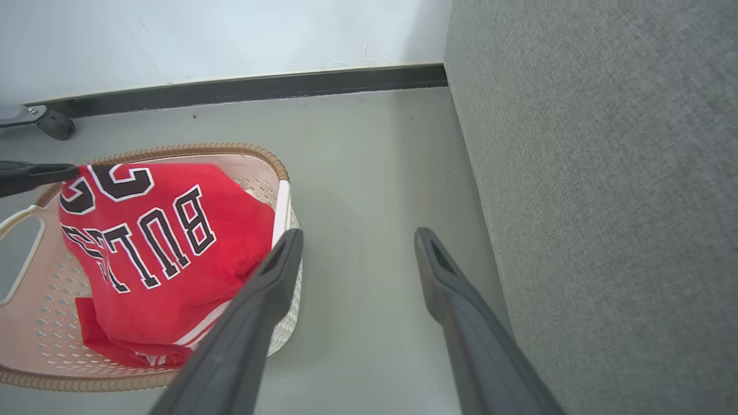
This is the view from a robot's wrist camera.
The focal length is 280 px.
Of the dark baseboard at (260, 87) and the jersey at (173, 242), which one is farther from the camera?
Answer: dark baseboard
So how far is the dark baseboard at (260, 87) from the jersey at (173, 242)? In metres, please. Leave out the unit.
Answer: 0.394
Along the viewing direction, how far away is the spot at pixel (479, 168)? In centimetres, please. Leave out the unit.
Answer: 28.3
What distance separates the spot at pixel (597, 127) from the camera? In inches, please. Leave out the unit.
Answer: 5.4
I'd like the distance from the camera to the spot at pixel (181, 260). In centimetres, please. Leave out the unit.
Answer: 25.4
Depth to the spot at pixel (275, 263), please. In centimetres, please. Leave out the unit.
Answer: 9.2
